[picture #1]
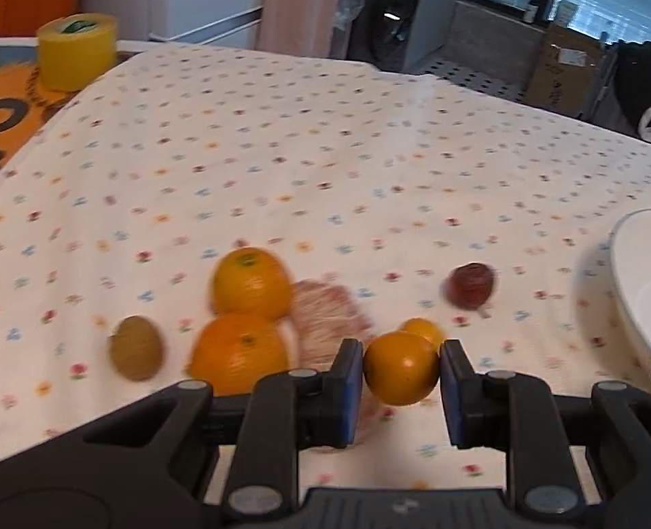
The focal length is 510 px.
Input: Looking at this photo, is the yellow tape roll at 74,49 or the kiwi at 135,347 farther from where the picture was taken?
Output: the yellow tape roll
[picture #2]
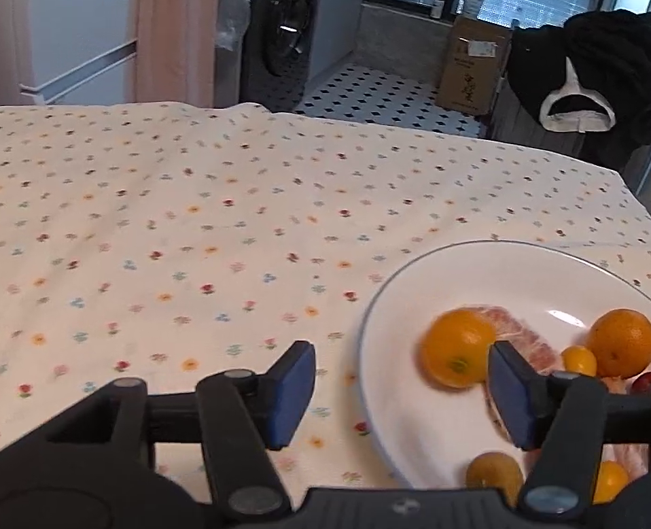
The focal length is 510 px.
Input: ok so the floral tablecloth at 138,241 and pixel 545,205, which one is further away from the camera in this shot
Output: pixel 545,205
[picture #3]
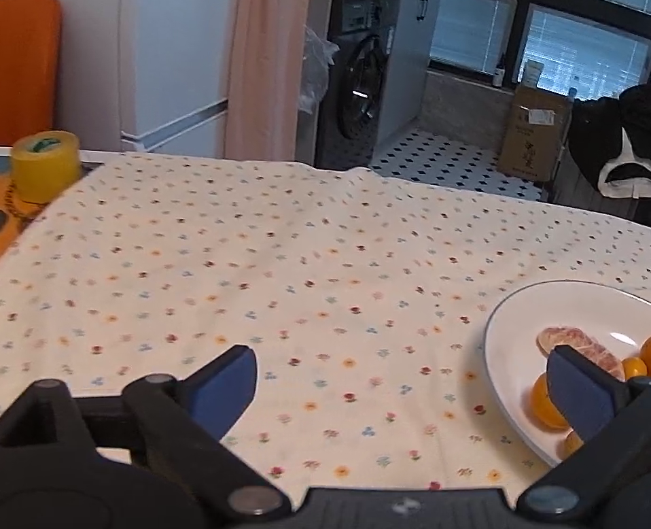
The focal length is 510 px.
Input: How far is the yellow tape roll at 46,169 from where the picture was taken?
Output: about 460 mm
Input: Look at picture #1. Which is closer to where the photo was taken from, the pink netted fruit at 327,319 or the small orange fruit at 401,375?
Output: the small orange fruit
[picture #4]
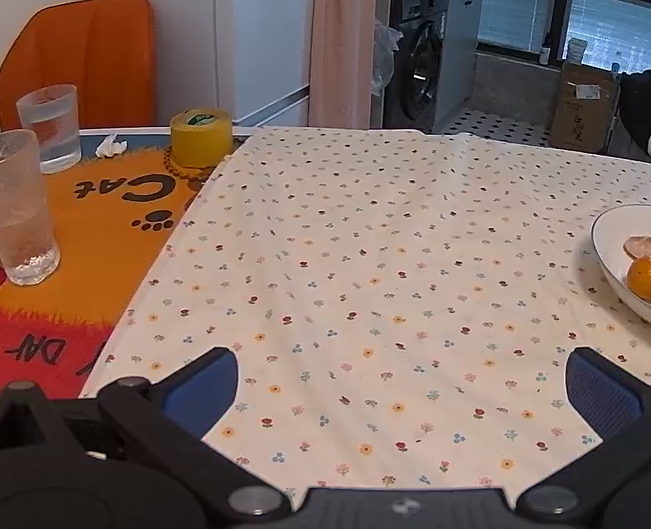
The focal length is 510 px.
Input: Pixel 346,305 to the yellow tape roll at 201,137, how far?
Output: about 312 mm
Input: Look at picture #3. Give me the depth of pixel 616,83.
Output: about 2341 mm
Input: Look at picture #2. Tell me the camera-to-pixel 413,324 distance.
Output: about 262 mm
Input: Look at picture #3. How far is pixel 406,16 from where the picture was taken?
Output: about 2100 mm
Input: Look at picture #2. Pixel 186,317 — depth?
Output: about 275 mm
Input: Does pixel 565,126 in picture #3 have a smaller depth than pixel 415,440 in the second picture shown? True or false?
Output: false
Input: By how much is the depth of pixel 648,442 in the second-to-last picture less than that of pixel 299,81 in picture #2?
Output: 1979 mm
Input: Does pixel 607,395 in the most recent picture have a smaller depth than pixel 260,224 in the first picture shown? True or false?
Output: true
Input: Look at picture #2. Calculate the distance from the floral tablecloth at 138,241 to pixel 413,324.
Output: about 182 mm
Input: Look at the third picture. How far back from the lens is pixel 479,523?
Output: about 55 mm
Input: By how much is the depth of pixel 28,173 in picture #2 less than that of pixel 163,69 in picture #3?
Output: 619 mm
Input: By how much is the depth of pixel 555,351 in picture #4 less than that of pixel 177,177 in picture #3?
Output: 185 mm
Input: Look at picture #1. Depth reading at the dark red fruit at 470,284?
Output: about 263 mm
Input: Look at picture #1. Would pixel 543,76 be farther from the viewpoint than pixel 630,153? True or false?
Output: true
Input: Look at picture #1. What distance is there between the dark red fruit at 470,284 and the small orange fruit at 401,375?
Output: about 139 mm
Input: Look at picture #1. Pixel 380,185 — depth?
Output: about 342 mm
